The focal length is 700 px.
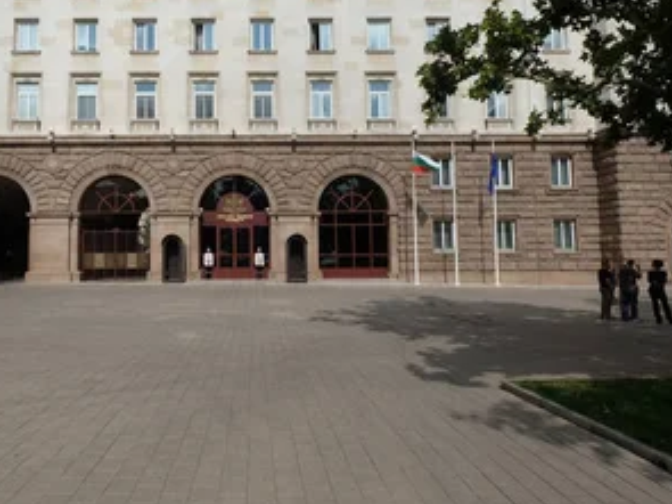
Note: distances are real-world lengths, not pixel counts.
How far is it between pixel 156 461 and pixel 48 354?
278 inches

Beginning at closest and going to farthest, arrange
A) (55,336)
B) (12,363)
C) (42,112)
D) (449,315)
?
(12,363), (55,336), (449,315), (42,112)

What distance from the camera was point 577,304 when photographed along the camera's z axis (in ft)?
84.0

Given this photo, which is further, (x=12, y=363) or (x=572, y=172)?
(x=572, y=172)

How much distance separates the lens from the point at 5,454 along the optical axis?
6281mm

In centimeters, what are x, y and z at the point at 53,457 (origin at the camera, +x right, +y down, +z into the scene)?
(-263, 190, 627)

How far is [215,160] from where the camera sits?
34275mm

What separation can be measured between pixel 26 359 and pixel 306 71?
86.9ft

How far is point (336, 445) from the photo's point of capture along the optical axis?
6.95 metres

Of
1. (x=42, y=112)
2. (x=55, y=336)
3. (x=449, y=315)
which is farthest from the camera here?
(x=42, y=112)

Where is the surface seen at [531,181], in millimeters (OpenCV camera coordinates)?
(9651, -3606, 36275)

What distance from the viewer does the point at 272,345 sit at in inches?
548

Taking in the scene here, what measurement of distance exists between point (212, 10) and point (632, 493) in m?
33.8

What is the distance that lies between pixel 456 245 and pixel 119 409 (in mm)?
28579

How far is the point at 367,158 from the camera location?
35.4 meters

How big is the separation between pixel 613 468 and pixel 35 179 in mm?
32282

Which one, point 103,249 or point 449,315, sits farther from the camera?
point 103,249

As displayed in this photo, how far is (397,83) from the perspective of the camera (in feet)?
118

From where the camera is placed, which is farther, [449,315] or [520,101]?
[520,101]

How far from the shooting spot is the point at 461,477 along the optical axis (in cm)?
614

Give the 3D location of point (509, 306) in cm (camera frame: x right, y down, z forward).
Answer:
(553, 174, 2368)

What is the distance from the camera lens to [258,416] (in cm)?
808

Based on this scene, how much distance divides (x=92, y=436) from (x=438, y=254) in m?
29.8
